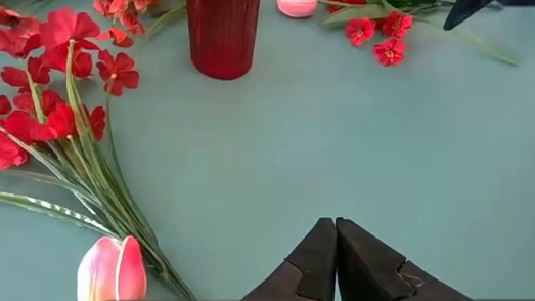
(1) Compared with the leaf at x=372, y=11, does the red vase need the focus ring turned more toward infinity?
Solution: no
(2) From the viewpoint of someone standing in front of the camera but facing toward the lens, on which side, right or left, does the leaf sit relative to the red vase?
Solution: left
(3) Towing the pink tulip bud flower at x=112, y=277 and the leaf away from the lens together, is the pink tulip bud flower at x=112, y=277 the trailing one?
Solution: yes
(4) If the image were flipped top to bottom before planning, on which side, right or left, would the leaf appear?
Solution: right
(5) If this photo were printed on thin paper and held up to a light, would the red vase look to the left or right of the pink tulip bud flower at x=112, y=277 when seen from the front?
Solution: right
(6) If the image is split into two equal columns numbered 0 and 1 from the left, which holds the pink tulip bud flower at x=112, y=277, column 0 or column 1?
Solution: column 0
